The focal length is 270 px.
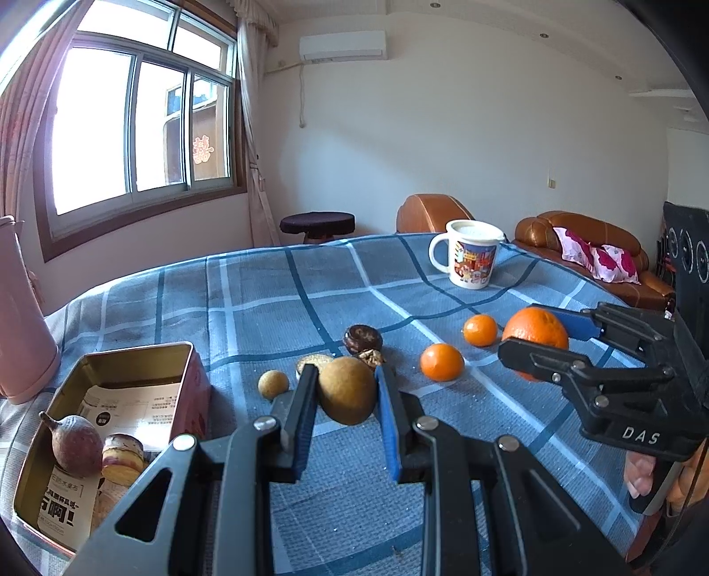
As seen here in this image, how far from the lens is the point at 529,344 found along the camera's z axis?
0.382 ft

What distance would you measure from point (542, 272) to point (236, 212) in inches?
85.43

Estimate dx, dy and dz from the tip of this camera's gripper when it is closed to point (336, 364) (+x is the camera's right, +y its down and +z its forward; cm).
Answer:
(-0.4, -1.0, -2.2)

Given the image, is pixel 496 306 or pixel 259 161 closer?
pixel 496 306

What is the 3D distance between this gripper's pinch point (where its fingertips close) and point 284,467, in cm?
6.9

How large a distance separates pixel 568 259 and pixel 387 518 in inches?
93.75

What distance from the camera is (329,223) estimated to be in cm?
198.6

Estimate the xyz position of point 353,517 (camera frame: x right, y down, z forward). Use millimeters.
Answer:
(4, 127, 123)

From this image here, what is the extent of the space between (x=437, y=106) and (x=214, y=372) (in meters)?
2.625

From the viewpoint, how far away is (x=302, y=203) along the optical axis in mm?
2425

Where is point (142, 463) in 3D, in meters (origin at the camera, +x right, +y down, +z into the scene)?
(-0.142, 0.112, 0.123)

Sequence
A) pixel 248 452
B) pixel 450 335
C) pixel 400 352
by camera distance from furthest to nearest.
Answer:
pixel 450 335
pixel 400 352
pixel 248 452

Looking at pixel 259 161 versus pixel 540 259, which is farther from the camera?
pixel 259 161

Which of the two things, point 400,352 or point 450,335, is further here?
point 450,335

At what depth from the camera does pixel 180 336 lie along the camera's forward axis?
28.2cm

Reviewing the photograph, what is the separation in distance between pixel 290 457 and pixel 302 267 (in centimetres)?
35.4

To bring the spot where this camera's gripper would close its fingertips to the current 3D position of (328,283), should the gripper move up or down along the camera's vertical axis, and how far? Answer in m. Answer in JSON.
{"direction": "up", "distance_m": 0.064}

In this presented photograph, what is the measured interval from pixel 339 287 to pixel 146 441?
316mm

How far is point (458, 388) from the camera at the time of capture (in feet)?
0.723

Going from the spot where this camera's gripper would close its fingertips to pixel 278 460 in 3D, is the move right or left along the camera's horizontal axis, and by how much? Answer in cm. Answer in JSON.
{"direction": "left", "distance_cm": 2.0}

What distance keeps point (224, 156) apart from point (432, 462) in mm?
2416

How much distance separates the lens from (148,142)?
1034 millimetres

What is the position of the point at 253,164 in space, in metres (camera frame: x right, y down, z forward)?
(-0.812, -1.213, 2.051)

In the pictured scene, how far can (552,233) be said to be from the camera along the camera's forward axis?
71.99 inches

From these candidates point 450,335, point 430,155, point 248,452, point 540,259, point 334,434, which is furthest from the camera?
point 430,155

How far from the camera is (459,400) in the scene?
8.15 inches

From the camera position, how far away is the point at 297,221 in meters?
2.015
